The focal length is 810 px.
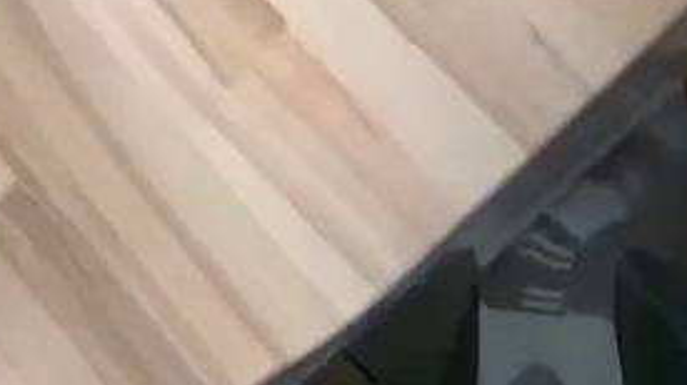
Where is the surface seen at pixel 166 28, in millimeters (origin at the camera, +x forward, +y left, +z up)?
(249, 51, 49)

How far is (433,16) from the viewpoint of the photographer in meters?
0.217

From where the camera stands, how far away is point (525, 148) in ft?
0.683

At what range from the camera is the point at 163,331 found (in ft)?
0.826

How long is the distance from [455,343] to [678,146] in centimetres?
13.9

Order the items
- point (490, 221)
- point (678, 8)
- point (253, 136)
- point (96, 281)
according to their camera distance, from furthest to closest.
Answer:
point (96, 281)
point (253, 136)
point (490, 221)
point (678, 8)

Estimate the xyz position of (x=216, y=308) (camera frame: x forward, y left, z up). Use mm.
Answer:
(245, 35, -33)

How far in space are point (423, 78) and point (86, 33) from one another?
0.355 ft

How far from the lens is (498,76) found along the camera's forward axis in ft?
0.690

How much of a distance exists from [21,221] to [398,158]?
0.124 meters

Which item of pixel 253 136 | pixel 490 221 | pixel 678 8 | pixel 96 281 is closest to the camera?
pixel 678 8

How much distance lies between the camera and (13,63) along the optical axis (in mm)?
270

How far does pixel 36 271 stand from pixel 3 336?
2.3 centimetres

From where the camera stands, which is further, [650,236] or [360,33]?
[360,33]

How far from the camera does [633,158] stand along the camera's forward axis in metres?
0.197

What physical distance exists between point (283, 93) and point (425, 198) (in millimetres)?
51

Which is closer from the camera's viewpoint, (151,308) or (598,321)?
(598,321)

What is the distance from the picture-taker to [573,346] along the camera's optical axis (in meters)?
0.205

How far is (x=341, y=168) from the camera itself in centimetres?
22.9

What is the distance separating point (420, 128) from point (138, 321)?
0.103 meters

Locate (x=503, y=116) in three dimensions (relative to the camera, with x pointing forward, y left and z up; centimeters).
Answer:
(21.0, -4.2, 2.0)

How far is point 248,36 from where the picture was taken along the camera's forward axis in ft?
0.782

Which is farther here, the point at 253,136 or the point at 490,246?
the point at 253,136
